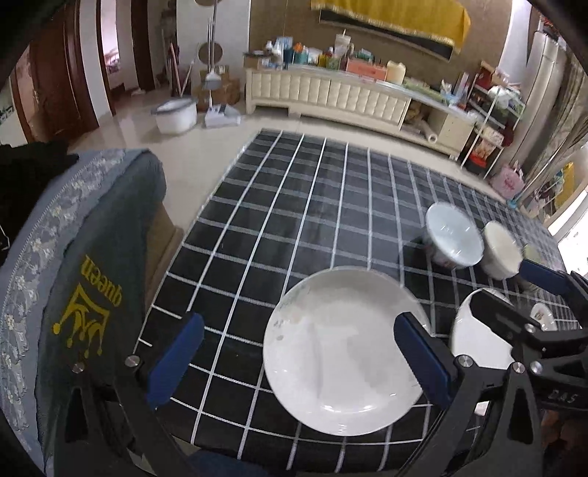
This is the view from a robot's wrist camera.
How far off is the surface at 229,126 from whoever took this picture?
1338 millimeters
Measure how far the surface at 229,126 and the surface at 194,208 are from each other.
786 millimeters
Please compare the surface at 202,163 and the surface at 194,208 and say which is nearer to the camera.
The surface at 194,208
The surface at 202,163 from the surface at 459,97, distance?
2050 millimeters
